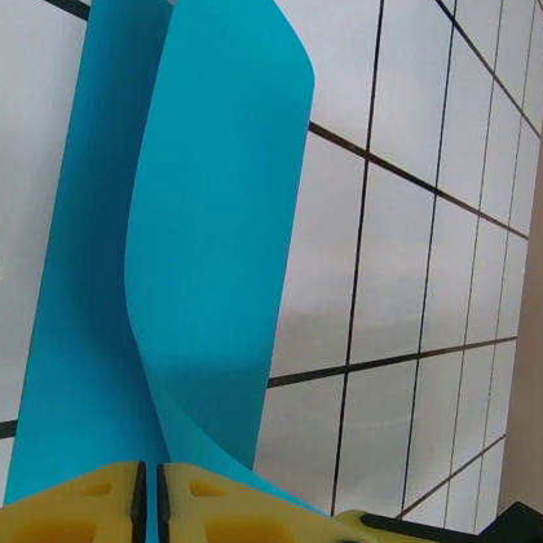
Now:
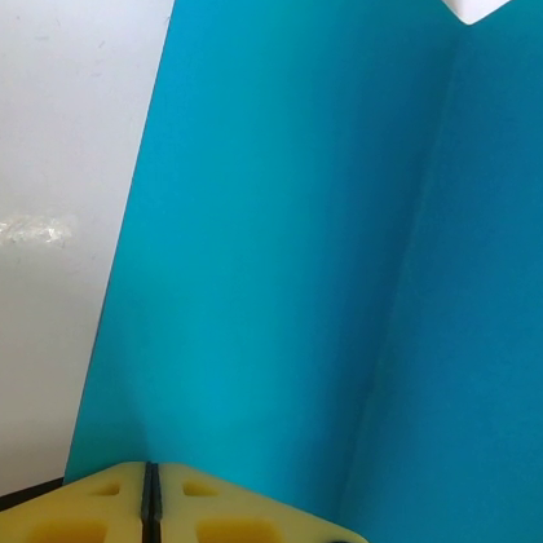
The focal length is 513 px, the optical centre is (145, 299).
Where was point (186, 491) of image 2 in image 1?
on the gripper
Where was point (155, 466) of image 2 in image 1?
on the gripper
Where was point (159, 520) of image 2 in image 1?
on the gripper
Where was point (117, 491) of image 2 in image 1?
on the gripper
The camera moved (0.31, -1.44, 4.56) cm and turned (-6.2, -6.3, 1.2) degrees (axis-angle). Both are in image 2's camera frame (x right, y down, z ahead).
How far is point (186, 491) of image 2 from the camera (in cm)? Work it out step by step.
Same point in image 1: it moves with the camera, so can't triangulate
Estimated depth ≈ 8.0 cm
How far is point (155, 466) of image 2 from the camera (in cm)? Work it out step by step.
Same point in image 1: it moves with the camera, so can't triangulate
Estimated depth ≈ 8.7 cm
